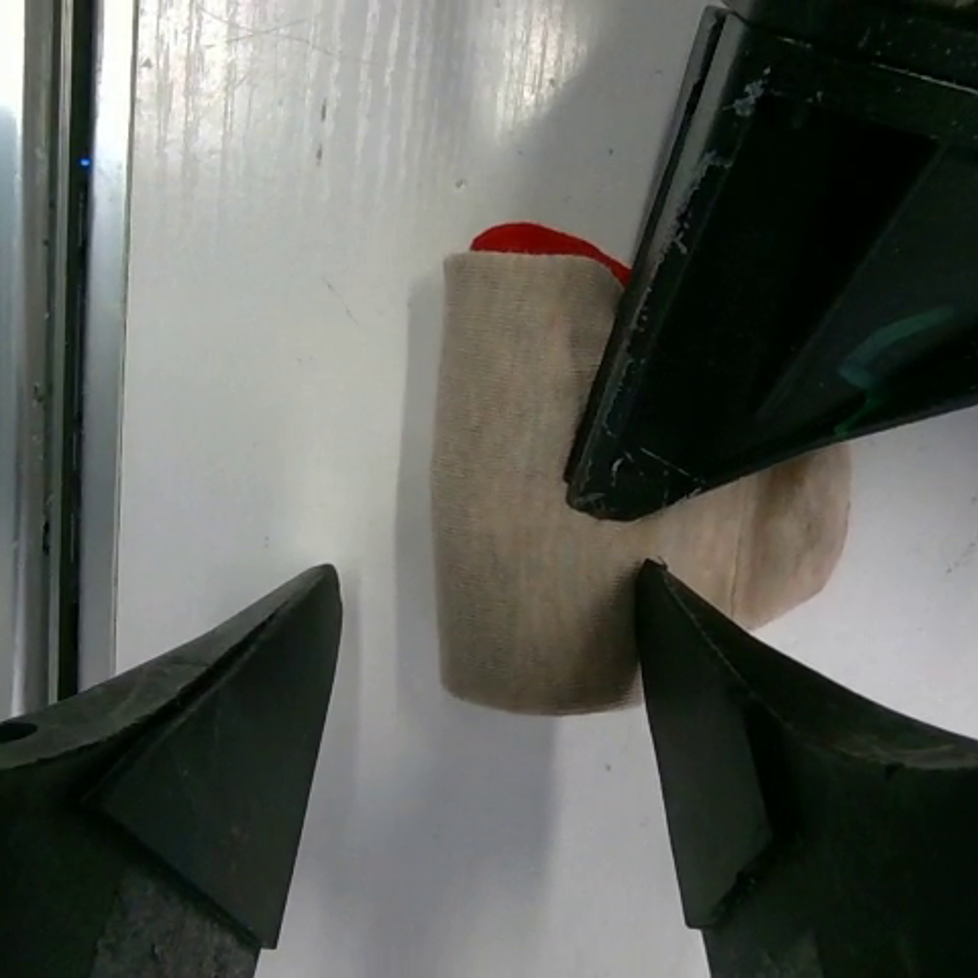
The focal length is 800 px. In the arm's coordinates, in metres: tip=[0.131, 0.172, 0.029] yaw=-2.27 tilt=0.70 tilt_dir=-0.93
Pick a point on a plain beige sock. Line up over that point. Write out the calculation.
Plain beige sock: at (528, 551)
Spot straight below the gripper: (485, 584)
Error right in the image ~ 0.007 m
Error up in the image ~ 0.007 m
Image right, in the arm's axes = (cos(yaw), sin(yaw)) = (cos(-2.27), sin(-2.27)) = (-0.644, -0.765)
Image up, in the arm's axes = (-sin(yaw), cos(yaw)) = (0.765, -0.644)
Move = error right * image right + error up * image up = 0.007 * (-0.644, -0.765) + 0.007 * (0.765, -0.644) = (0.001, -0.010) m
Target = tip + move = (0.131, 0.172) + (0.001, -0.010) = (0.132, 0.162) m
Length of the move = sqrt(0.001**2 + (-0.010)**2) = 0.010 m
Lined up before the move (within 0.02 m)? 0.010 < 0.02, so yes
